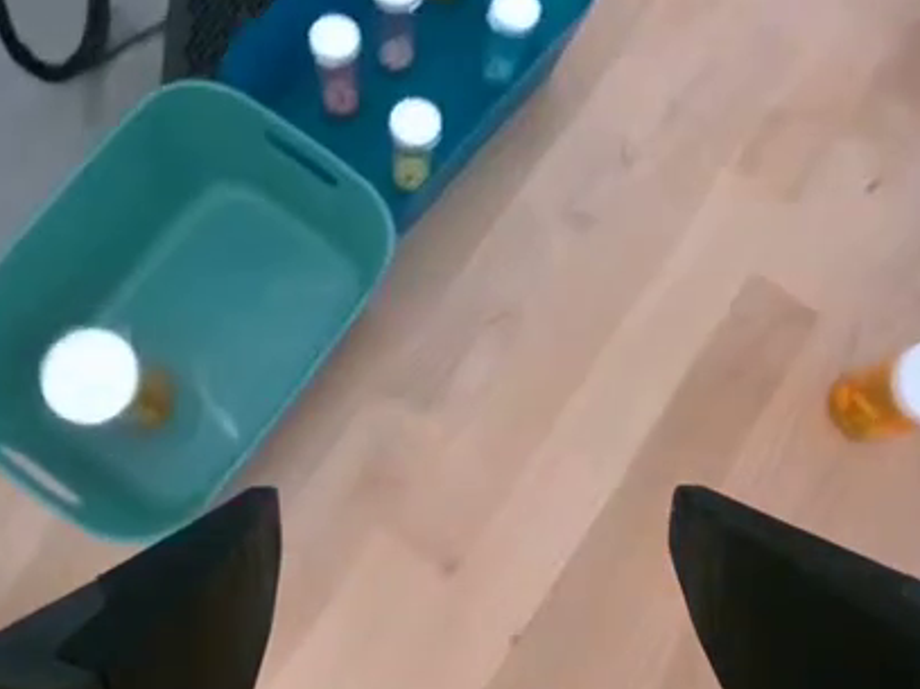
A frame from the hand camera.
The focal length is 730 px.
> Robot, how far forward along the gripper's axis is the teal bin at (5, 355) from your fingertips?
25.1 centimetres
> Is the teal bin right of the gripper or left of it?
Left
